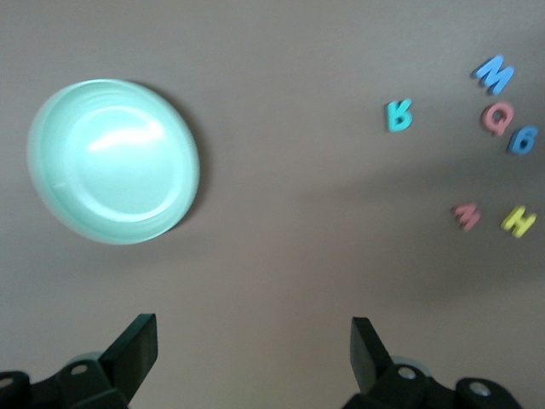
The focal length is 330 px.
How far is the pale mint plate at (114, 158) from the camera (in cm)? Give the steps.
True size ~ 20.0 cm
Edge pixels: (113, 79), (113, 243)
Size in the image = 243 - 79 = 164 px
Distance = focal length * true size / size in the image = 330 * 20.0 / 164 = 40.2 cm
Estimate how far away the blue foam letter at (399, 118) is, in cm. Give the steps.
True size ~ 3.3 cm
Edge pixels: (399, 102), (399, 130)
Size in the image = 130 - 102 = 28 px
Distance = focal length * true size / size in the image = 330 * 3.3 / 28 = 38.9 cm
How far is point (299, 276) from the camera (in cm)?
46.4
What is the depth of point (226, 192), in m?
0.431
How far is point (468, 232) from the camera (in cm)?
44.7
